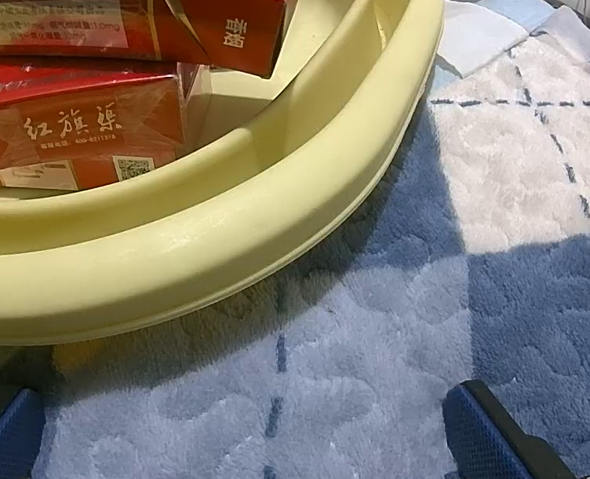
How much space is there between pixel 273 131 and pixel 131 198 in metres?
0.038

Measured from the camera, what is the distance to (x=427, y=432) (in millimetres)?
102

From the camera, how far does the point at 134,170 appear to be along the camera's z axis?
0.119 meters

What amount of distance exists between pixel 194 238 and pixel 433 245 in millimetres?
73

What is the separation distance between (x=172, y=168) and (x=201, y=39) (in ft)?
0.097

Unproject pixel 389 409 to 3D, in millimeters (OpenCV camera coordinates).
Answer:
(22, 39, 104)

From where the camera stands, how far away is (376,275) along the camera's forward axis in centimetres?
12.4

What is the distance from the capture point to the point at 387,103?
4.37 inches

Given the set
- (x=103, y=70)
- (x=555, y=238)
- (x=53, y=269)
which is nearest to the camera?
(x=53, y=269)

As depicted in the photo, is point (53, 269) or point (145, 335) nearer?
point (53, 269)

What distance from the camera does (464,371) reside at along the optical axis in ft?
0.367

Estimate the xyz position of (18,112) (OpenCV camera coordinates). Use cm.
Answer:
(-6.7, -3.2, 10.1)

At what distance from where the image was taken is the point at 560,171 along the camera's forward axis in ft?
0.498

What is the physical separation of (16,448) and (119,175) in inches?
2.88

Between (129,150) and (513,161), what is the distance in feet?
0.402

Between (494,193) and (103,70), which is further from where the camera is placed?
(494,193)

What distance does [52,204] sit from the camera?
9.5cm

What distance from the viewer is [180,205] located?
10.6cm

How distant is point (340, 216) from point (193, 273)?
1.38 inches

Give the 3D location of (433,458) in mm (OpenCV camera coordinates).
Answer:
(32, 49, 98)

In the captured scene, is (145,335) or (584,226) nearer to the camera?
(145,335)

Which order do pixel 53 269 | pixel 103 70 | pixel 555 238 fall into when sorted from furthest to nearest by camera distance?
pixel 555 238 → pixel 103 70 → pixel 53 269

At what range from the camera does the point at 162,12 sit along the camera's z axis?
94 mm
